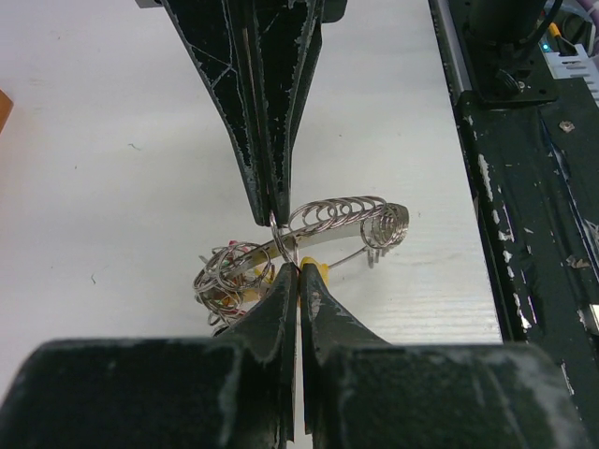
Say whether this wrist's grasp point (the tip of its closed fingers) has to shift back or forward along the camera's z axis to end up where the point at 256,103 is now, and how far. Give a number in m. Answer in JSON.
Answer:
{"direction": "back", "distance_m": 0.048}

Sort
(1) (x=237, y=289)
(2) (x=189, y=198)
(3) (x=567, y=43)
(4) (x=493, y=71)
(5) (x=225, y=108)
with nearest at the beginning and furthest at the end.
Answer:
(5) (x=225, y=108), (1) (x=237, y=289), (2) (x=189, y=198), (4) (x=493, y=71), (3) (x=567, y=43)

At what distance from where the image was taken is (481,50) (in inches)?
14.05

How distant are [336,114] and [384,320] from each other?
19.9 cm

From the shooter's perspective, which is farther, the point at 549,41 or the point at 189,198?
the point at 549,41

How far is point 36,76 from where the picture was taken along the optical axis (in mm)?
422

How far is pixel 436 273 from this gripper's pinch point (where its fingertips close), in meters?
0.156

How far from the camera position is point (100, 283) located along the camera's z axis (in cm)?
28.8

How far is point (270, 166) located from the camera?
0.113m

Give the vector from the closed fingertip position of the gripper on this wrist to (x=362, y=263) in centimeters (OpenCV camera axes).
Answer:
(4.6, 1.1, 12.8)

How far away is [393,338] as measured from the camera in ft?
0.817

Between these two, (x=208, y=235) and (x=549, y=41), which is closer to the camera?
(x=208, y=235)

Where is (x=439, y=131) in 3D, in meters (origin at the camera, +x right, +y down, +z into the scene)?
(0.122, -0.084, 0.331)

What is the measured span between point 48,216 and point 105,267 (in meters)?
0.085

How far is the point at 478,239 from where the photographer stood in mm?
278

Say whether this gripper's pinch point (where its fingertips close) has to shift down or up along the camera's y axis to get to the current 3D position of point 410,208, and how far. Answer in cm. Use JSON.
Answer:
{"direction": "up", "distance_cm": 3.2}

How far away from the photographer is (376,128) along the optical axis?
1.111ft

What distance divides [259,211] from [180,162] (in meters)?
0.240

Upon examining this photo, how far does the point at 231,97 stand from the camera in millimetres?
99

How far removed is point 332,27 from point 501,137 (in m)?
0.228

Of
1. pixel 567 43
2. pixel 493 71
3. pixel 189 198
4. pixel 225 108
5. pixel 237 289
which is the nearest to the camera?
pixel 225 108

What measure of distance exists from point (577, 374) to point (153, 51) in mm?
498

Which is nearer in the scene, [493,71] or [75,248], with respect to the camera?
[75,248]

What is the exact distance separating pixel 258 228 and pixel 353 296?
0.306 ft

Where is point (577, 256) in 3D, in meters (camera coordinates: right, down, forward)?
(0.198, 0.024, 0.262)

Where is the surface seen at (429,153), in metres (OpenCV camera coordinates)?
(0.109, -0.061, 0.320)

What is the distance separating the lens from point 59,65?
1.406 feet
